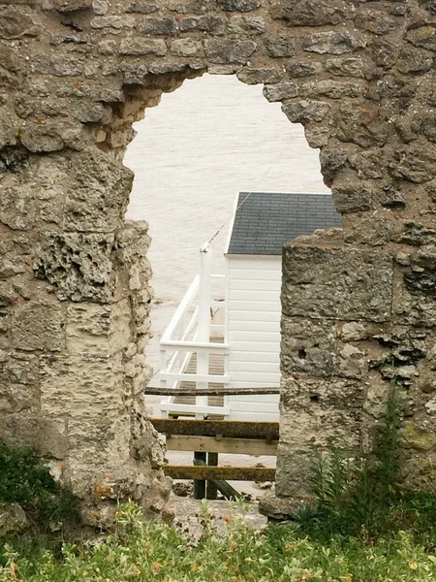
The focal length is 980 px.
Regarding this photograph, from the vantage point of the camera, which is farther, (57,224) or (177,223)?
(177,223)

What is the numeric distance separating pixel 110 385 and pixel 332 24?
8.19 ft

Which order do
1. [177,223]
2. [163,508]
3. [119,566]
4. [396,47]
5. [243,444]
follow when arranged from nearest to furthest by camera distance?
[119,566], [396,47], [163,508], [243,444], [177,223]

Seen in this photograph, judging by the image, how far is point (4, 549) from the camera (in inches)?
209

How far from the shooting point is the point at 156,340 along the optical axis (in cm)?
1723

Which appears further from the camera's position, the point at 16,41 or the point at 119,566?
the point at 16,41

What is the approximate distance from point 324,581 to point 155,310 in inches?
575

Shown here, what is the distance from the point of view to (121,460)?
6.11 meters

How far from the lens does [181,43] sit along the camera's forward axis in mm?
5590

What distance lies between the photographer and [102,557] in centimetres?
463

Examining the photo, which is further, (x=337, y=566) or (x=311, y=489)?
(x=311, y=489)

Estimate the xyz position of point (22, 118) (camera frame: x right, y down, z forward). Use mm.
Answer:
(-1153, -1016, 5785)

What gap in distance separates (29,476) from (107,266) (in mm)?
1359

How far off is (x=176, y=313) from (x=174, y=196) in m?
11.1

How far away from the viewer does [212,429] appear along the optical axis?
31.8 feet

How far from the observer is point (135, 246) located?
20.5 ft

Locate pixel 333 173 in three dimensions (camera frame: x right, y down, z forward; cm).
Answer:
(66, -68, 562)

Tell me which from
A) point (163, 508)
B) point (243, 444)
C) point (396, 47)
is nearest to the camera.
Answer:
point (396, 47)

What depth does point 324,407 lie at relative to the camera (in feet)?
18.9

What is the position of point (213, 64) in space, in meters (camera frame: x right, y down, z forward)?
(-0.02, -1.29, 5.58)

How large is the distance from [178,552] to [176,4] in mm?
3039

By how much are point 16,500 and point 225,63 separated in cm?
283

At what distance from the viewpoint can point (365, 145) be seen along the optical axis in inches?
219
